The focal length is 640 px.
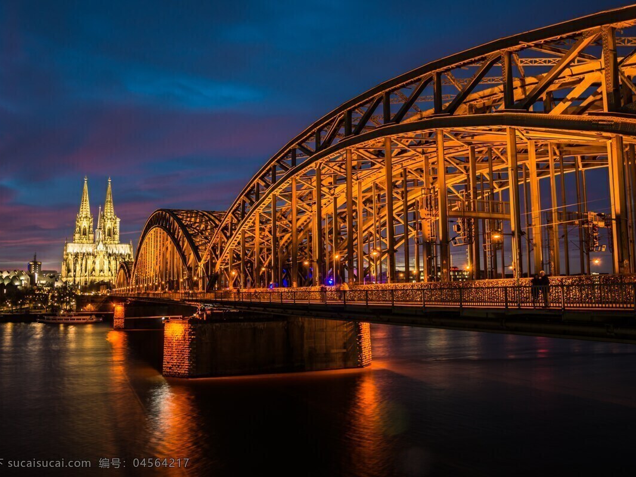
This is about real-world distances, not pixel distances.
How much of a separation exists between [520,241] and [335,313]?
9457mm

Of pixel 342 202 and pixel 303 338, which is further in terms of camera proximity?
pixel 342 202

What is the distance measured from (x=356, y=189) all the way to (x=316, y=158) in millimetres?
10428

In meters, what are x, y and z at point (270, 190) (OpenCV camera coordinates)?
(-4.44, -4.47, 59.61)

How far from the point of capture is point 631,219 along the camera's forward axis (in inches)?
1299

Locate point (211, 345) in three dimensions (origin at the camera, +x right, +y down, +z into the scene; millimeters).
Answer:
(-7921, 7941, 47505)

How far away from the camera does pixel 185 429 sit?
33796 mm

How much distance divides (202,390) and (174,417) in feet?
22.6

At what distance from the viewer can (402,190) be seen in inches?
2382

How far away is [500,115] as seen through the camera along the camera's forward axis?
30838mm

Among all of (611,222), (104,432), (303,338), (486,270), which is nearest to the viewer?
(611,222)

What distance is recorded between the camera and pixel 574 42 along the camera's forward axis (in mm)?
29262

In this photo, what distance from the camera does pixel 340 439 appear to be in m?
31.6

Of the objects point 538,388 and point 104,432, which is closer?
point 104,432

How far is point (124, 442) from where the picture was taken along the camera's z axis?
104 feet

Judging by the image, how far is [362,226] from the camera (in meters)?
42.8

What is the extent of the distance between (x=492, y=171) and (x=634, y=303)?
80.5 feet

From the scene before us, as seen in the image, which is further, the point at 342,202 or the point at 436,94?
the point at 342,202

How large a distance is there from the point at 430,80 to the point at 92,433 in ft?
89.1

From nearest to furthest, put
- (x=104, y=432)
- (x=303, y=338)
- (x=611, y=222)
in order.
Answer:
1. (x=611, y=222)
2. (x=104, y=432)
3. (x=303, y=338)

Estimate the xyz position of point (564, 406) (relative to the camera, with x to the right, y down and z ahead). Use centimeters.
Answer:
(1426, 970, 3723)

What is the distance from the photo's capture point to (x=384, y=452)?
29.1 metres

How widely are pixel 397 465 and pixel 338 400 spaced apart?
41.2ft
